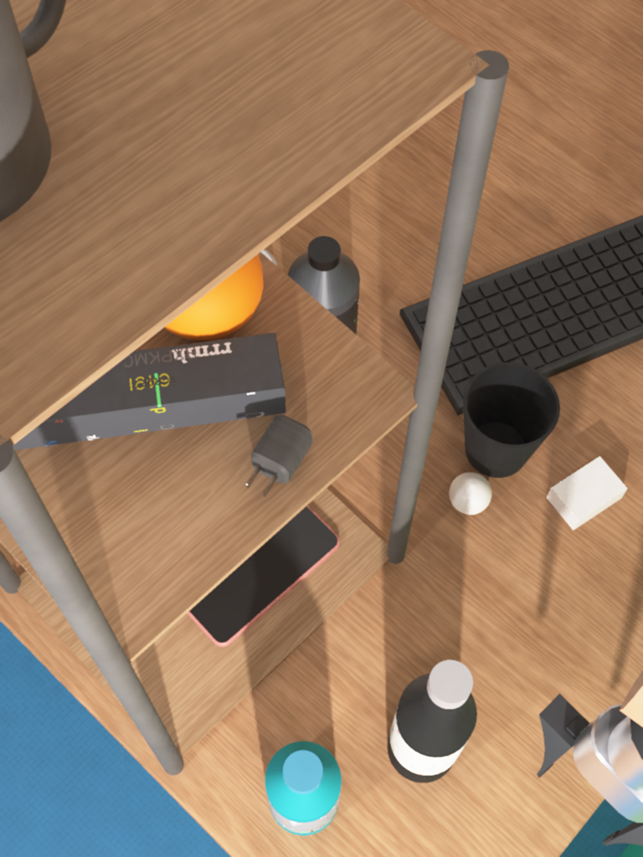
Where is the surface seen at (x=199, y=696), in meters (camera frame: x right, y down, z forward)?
(-0.107, 0.236, 0.996)

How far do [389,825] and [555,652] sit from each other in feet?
0.702

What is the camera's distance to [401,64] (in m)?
0.503

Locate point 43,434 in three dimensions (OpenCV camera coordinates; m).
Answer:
(-0.183, 0.004, 0.745)

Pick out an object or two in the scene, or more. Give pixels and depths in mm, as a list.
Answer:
- cup [507,417]: 1111 mm

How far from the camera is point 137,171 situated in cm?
47.5

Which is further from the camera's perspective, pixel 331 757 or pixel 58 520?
pixel 331 757

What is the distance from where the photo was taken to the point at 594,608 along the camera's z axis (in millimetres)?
1041

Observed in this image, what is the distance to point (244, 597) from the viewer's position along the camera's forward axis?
1.029 meters

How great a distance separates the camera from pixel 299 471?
0.754m

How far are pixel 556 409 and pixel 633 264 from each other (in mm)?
255

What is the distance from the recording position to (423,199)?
1.249m

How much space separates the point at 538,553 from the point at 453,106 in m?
0.549

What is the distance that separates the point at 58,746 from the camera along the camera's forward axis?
1.892 metres

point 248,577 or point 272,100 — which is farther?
point 248,577

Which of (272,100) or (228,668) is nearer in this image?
(272,100)

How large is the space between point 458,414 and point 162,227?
0.697 meters

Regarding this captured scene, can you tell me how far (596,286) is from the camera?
1.183 meters
